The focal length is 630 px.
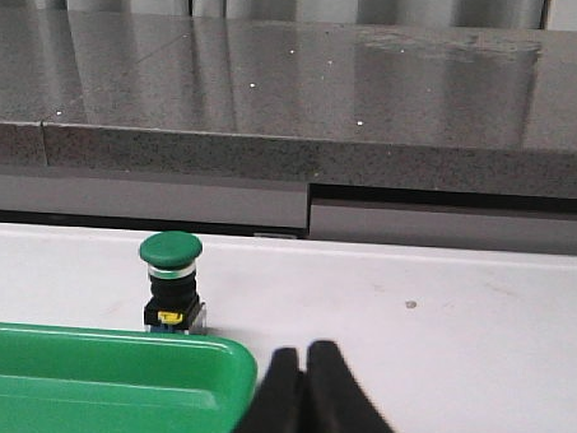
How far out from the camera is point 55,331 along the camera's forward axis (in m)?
0.39

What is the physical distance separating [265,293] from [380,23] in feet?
2.25

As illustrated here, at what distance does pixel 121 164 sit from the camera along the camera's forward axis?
535mm

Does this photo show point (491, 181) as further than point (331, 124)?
No

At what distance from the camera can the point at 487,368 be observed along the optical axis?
0.40 meters

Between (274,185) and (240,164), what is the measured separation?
0.125 ft

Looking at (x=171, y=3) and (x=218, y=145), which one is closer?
(x=218, y=145)

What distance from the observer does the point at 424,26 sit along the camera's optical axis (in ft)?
3.33

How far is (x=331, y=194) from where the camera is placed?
1.808 feet

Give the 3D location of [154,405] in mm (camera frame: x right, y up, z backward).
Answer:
(-78, -110, -367)

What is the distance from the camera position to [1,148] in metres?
0.54

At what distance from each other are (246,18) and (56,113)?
0.57 metres

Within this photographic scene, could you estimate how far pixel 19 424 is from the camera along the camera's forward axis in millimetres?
352

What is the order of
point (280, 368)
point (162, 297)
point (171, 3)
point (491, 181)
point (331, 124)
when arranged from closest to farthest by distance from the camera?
1. point (280, 368)
2. point (162, 297)
3. point (491, 181)
4. point (331, 124)
5. point (171, 3)

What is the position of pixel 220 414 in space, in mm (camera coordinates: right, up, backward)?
(-39, -114, -363)

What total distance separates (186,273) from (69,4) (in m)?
0.83

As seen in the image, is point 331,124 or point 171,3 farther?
point 171,3

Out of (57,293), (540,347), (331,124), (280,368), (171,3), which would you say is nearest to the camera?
(280,368)

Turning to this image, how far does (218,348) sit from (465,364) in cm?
16.1

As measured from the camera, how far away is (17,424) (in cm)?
35.2

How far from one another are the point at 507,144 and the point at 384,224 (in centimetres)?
12.2

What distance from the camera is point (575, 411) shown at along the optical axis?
371 mm

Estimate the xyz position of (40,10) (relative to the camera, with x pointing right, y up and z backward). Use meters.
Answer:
(-0.407, 0.337, -1.046)
